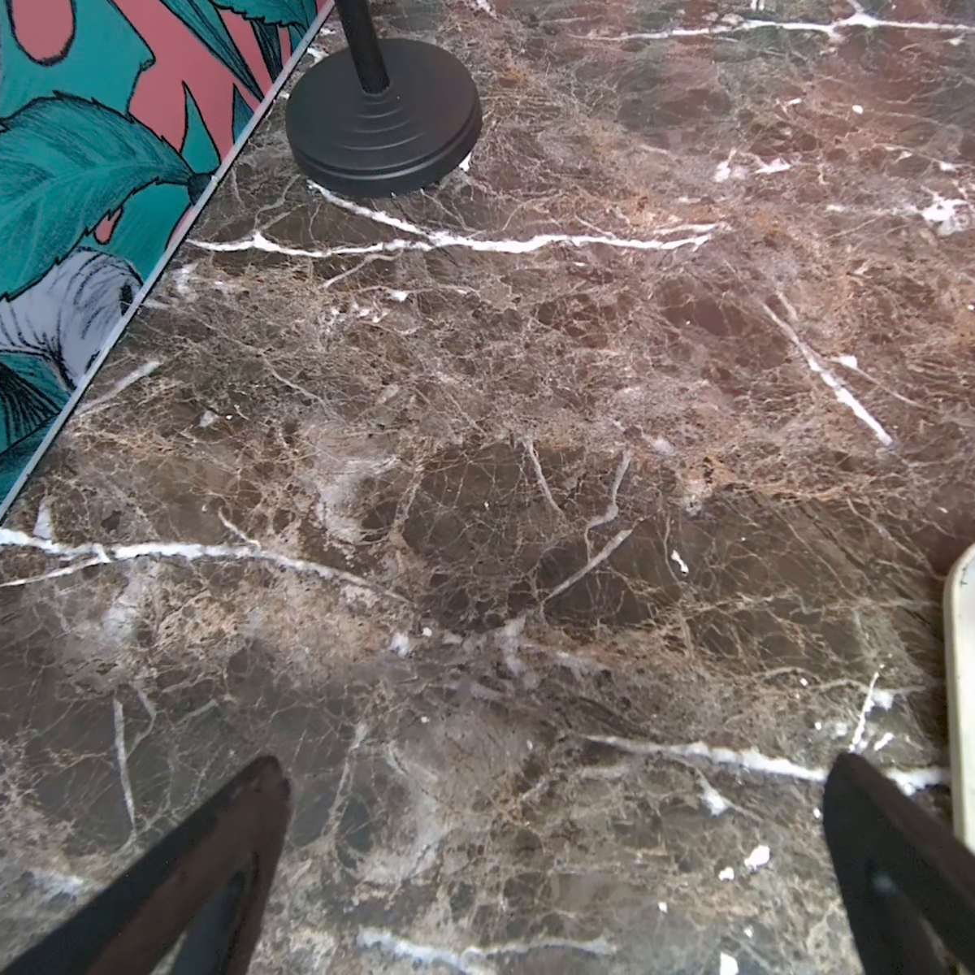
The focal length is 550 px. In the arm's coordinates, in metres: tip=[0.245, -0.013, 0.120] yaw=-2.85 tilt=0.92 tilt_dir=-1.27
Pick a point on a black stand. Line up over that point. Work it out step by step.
Black stand: pixel (383, 119)
Where the gripper would land: (546, 772)
Offset right in the picture ~ -0.090 m
Offset up in the picture ~ 0.306 m
Picture right, in the arm's axes = (cos(yaw), sin(yaw)) = (cos(-2.85), sin(-2.85)) = (-0.958, -0.287)
Picture up, in the arm's axes = (-sin(yaw), cos(yaw)) = (0.287, -0.958)
Move = offset right * picture right + offset up * picture up = -0.090 * (-0.958, -0.287) + 0.306 * (0.287, -0.958) = (0.174, -0.267) m
Goal = tip + move = (0.245, -0.013) + (0.174, -0.267) = (0.419, -0.280) m
Distance to move = sqrt(0.174**2 + (-0.267)**2) = 0.319 m
Lined up already (within 0.02 m)? 0.319 >= 0.02, so no
